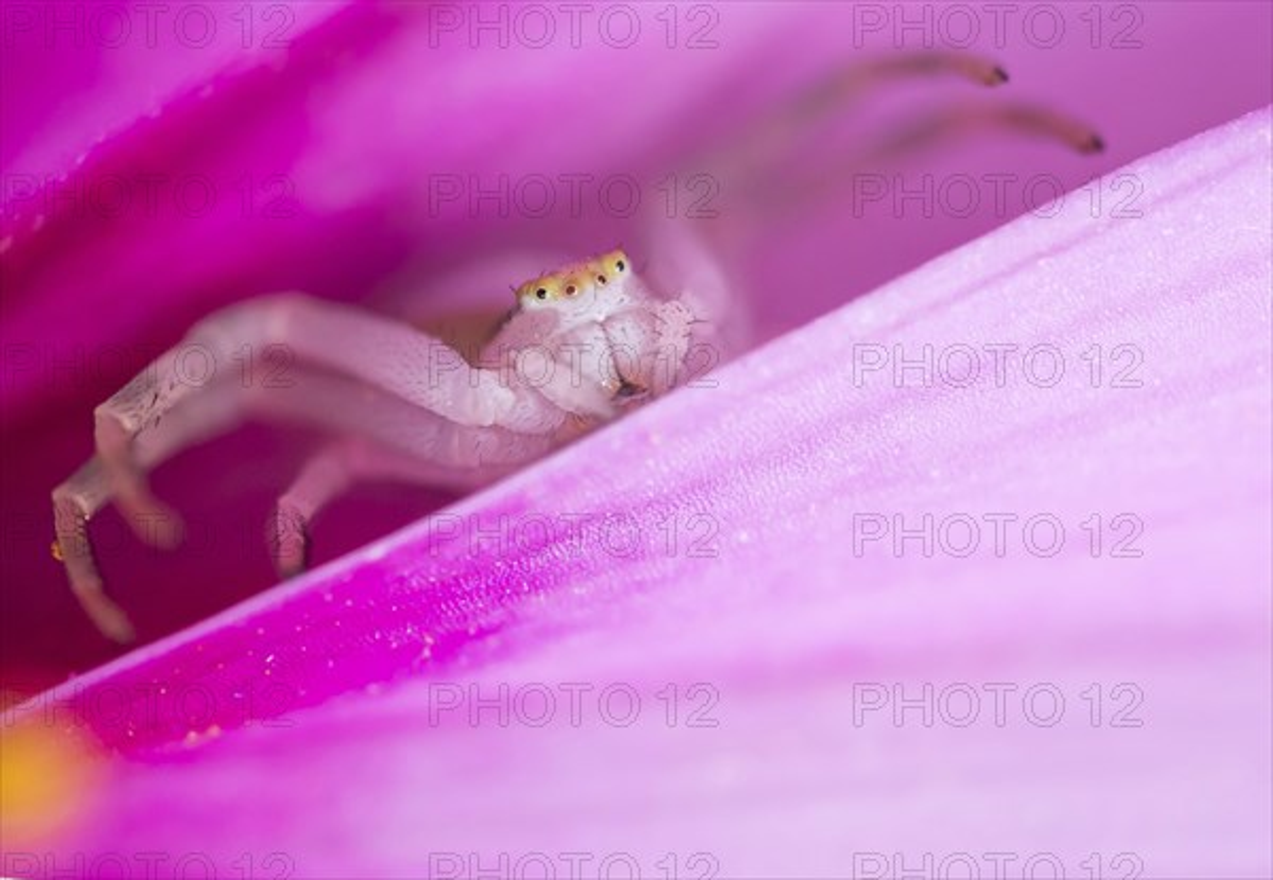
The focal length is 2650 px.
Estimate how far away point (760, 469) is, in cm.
3.6
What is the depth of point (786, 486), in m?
0.036
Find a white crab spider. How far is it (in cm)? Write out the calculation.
Position in the image: (444, 393)
Opposite edges: (54, 546), (1072, 121)
Size in pixels = √((1072 - 54)² + (546 - 121)²) = 1103 px
Actual size ≈ 1.7 cm
Depth = focal length · actual size / size in pixels = 2650 · 1.7 / 1103 = 4.1 cm
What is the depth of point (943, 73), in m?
0.038
